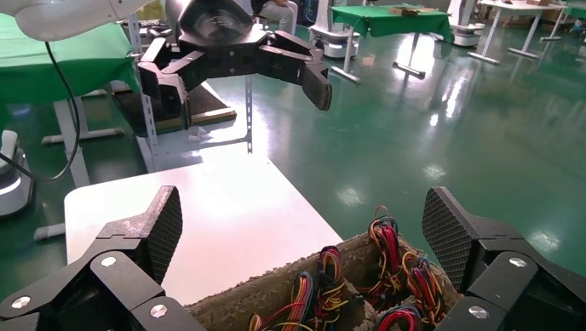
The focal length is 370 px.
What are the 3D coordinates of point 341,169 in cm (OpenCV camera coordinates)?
(28.0, 2.6, 220.3)

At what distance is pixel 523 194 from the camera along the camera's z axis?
2.060 metres

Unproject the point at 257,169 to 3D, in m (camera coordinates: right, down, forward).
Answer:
(-0.101, 0.013, 1.052)

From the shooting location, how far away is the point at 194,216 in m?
0.867

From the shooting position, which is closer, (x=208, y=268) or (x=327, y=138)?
(x=208, y=268)

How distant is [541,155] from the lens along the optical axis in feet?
7.863

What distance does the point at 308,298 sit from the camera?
0.410 metres

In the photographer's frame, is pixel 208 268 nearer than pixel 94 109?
Yes

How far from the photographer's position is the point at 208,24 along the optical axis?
32.5cm

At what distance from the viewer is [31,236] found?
58.21 inches

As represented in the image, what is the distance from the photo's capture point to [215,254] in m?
0.763

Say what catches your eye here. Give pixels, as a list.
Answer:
- wire bundles [391,259]

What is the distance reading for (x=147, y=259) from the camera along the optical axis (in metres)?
0.111

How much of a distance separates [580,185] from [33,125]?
10.764ft

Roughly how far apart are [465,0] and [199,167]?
13.118 feet

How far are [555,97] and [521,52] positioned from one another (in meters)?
1.200

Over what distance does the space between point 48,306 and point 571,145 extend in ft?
10.097
